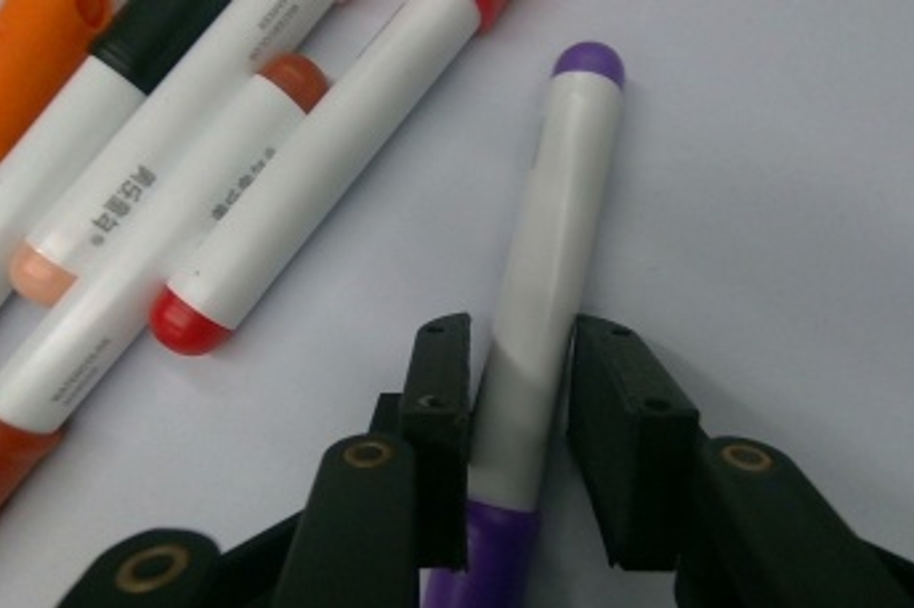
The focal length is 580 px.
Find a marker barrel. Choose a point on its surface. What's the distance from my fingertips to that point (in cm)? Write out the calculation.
Where the fingertips would meet: pixel (510, 352), depth ≈ 11.2 cm
Marker barrel: pixel (235, 264), depth ≈ 10.9 cm
Ahead = object depth - fingertip depth = 10.9 - 11.2 = -0.3 cm
Right of the fingertips ≈ -5.2 cm
Down from the fingertips ≈ -1.7 cm
Total distance = sqrt(ahead^2 + right^2 + down^2) = sqrt((-0.3)^2 + (-5.2)^2 + (-1.7)^2) = 5.5 cm
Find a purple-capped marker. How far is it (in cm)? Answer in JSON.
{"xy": [471, 606], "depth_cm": 8.4}
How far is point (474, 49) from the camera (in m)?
0.13
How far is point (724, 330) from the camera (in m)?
0.11
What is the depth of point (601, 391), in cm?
8.0
